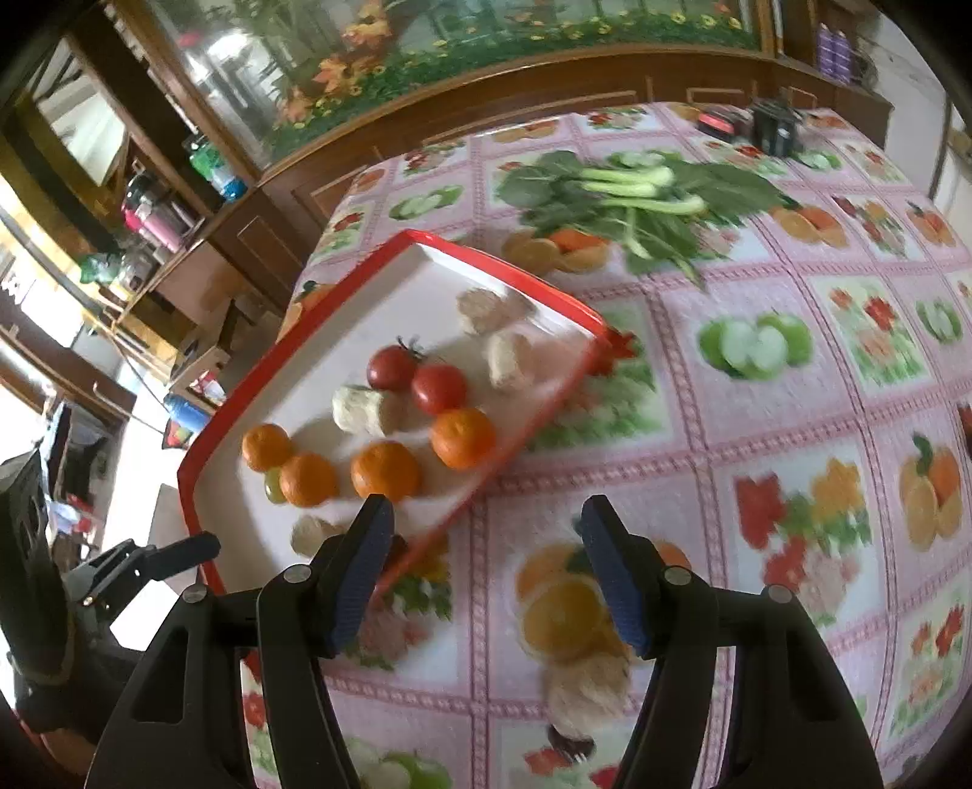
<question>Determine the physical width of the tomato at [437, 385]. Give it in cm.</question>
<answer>3.1cm</answer>
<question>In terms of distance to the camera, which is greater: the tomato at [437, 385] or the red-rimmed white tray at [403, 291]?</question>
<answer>the red-rimmed white tray</answer>
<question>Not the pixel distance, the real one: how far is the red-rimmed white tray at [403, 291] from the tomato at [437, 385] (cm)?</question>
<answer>12.5cm</answer>
